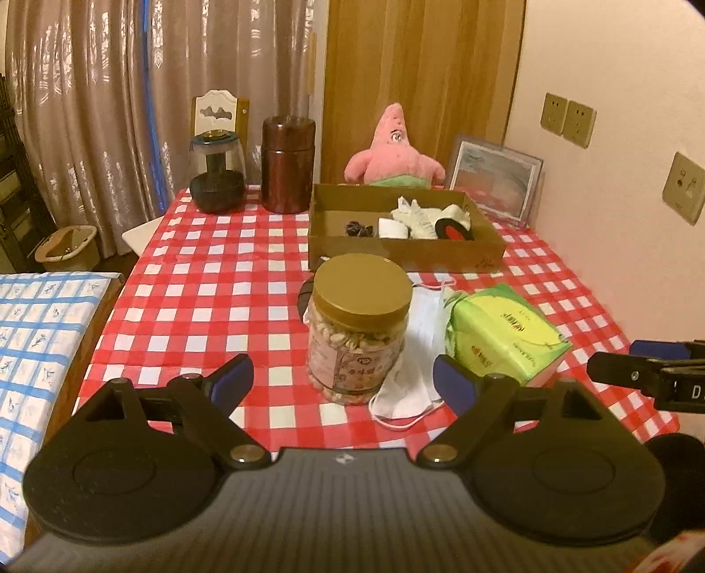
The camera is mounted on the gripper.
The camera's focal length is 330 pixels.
what depth is the jar at (x=359, y=326) at
[centimetres]
Around 27.6cm

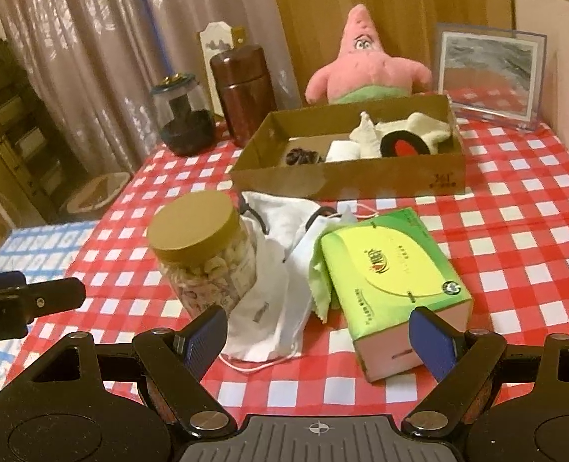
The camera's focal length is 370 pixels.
what depth is the box at (x=350, y=165) at
[centimetres]
Around 48.1cm

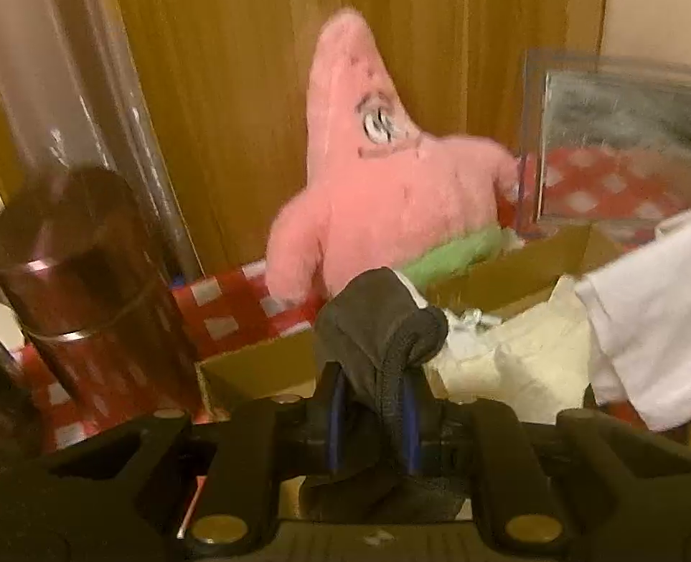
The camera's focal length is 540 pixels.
what depth is pixel (x=11, y=18) at
[centimetres]
Around 89.4cm

